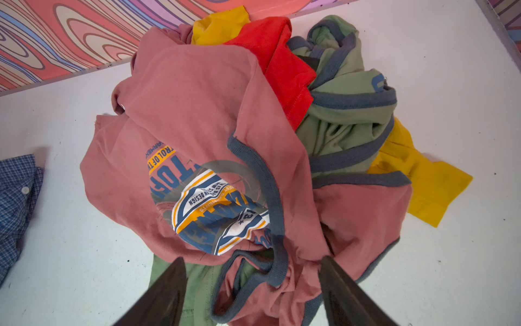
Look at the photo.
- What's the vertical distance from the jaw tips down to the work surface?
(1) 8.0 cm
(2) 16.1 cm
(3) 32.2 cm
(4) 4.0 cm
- 2
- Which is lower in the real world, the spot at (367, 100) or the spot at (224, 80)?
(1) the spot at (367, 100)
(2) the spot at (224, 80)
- 1
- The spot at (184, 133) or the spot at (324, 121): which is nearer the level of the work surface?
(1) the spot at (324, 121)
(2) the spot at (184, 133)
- 1
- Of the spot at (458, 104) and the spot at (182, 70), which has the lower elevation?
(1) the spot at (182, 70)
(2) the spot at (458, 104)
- 2
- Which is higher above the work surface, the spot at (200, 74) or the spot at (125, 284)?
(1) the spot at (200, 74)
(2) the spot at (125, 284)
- 1
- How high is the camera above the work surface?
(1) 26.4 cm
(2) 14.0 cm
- 1
